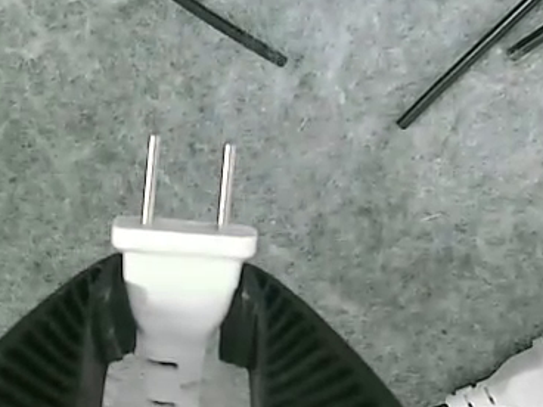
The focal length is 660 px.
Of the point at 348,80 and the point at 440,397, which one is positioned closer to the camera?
the point at 348,80

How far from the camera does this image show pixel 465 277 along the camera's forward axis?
0.705ft

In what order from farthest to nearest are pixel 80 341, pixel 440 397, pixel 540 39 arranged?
pixel 440 397
pixel 540 39
pixel 80 341

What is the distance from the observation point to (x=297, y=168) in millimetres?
200

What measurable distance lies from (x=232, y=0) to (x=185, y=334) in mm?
95

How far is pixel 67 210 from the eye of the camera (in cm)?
20.9

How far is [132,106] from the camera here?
192 millimetres

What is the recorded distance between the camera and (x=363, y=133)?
7.62 inches

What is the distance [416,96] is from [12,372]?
0.13m

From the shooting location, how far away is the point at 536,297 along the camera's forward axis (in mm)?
217

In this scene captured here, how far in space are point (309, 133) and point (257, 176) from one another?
0.02 metres

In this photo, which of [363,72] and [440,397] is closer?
[363,72]

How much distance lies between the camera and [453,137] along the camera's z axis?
0.633 ft

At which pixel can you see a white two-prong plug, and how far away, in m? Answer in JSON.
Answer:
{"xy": [183, 241], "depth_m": 0.122}

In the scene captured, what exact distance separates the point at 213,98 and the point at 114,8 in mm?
37

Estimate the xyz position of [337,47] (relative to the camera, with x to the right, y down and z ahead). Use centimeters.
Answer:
(1.8, -4.3, 18.2)

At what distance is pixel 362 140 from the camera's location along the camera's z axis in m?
0.19

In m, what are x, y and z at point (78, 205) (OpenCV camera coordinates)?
(-0.061, 0.001, 0.208)
